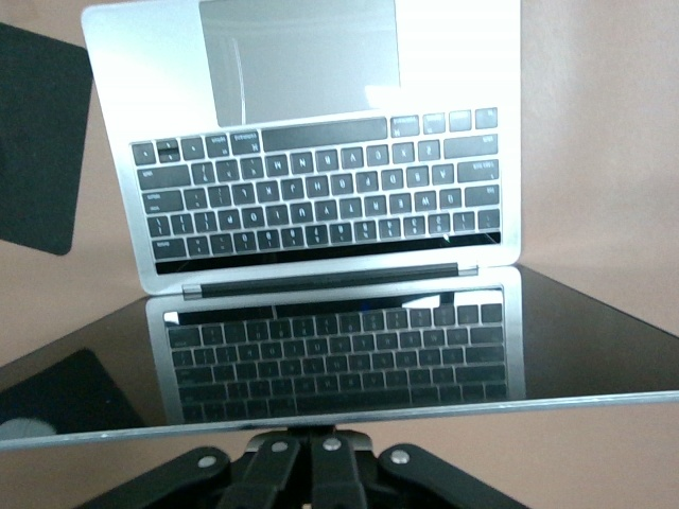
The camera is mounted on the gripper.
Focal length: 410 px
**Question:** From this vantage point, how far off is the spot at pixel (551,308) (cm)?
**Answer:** 23.3 centimeters

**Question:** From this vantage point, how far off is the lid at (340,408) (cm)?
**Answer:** 15.0 centimeters

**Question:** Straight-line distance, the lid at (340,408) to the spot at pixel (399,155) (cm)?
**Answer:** 20.5 centimeters

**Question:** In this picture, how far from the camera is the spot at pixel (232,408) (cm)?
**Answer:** 16.7 centimeters

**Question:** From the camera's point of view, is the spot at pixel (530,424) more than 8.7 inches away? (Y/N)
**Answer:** Y

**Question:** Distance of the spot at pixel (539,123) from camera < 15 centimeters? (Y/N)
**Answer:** N

